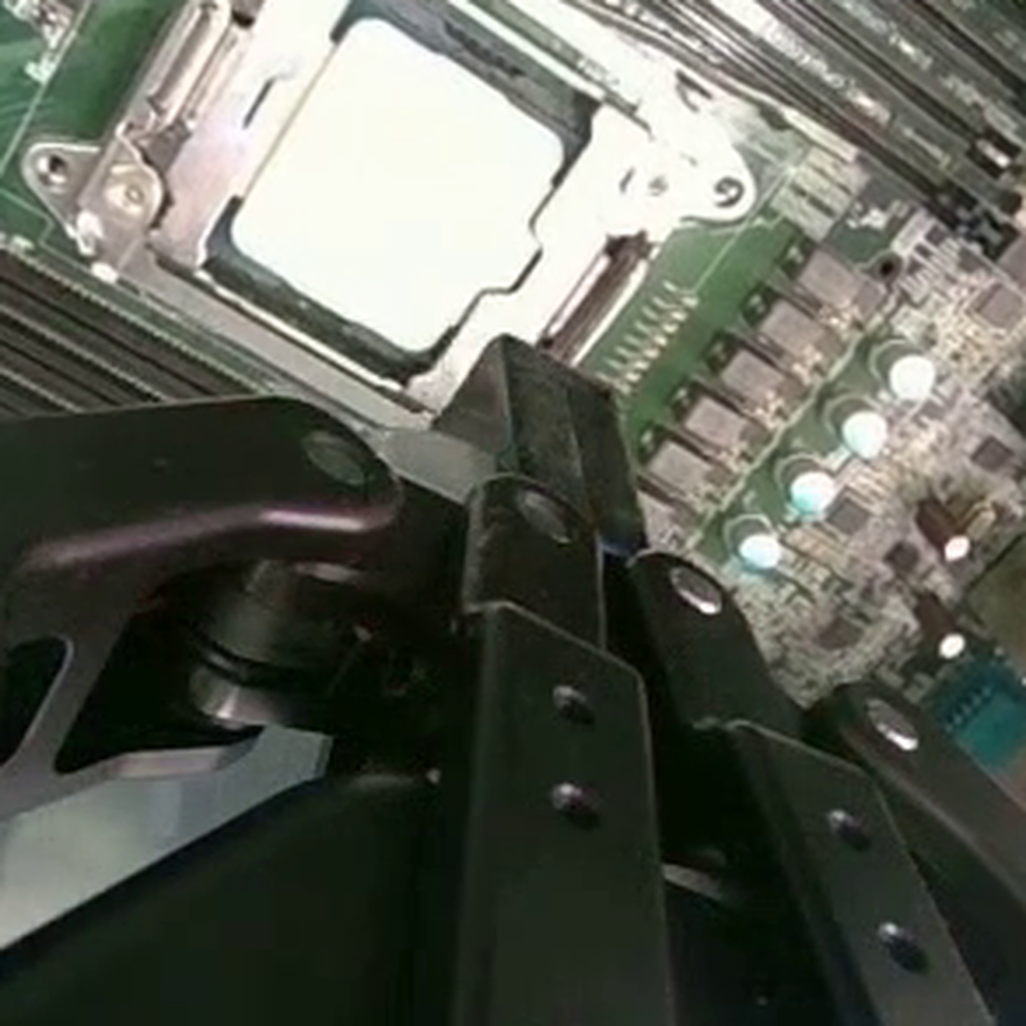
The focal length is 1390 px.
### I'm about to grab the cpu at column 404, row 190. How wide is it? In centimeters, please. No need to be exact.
4cm

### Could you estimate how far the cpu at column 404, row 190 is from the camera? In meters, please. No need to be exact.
0.22m

